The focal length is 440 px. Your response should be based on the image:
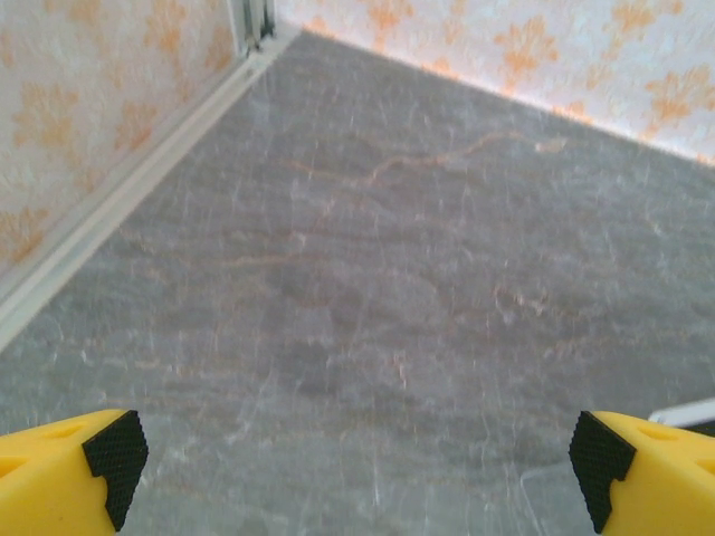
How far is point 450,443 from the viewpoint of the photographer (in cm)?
25.4

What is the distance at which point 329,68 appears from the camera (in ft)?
1.411

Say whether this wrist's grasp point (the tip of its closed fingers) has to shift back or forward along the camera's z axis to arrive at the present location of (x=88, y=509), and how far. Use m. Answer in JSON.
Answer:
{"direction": "back", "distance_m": 0.017}

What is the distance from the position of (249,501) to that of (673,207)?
392 mm

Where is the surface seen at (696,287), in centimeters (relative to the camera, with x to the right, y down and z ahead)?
(25.6, 1.4, 32.4)

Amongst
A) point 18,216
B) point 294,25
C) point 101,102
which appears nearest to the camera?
point 18,216

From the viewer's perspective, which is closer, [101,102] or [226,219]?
[226,219]

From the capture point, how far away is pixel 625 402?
27.4 centimetres

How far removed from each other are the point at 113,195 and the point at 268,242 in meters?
0.130

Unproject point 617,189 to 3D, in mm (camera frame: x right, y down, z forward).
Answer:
(226, -68, 371)

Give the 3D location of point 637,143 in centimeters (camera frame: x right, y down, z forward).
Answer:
(26.5, -11.7, 40.5)

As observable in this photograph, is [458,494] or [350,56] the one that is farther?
[350,56]

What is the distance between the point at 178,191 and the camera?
1.107ft

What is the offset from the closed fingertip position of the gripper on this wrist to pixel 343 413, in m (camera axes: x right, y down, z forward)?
(-0.006, 0.051, 0.165)

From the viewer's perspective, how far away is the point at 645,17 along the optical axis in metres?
0.348

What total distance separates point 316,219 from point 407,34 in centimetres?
24.3

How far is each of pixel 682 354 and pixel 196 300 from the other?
1.077 feet

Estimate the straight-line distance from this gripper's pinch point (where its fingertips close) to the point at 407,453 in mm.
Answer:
174

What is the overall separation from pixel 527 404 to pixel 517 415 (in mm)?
10

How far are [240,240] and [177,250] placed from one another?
0.045 meters

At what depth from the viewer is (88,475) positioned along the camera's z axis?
3.01 inches

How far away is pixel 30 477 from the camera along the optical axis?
0.211 ft

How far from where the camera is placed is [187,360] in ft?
0.885

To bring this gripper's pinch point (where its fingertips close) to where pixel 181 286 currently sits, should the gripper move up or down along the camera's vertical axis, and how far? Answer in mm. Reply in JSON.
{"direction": "up", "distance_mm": 23}

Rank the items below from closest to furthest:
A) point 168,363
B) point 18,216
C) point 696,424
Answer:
point 696,424 → point 168,363 → point 18,216

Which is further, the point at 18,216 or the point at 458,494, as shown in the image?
the point at 18,216

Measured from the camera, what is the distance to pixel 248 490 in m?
0.235
